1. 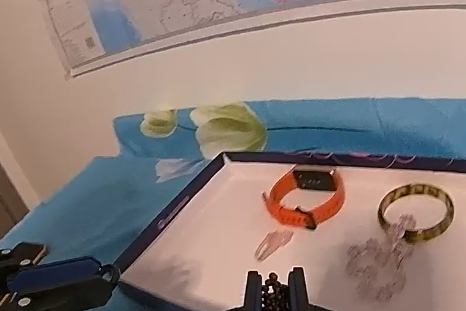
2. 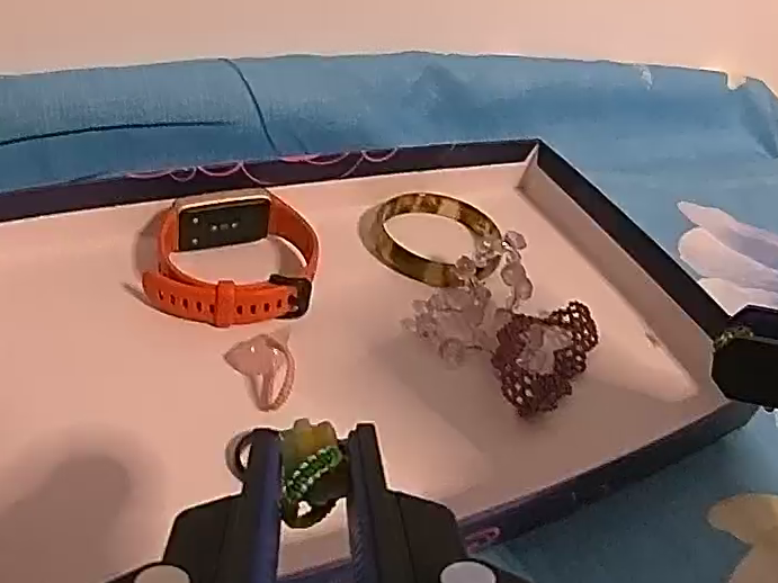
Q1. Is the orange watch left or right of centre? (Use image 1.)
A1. Right.

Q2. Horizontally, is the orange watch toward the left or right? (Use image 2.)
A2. Left.

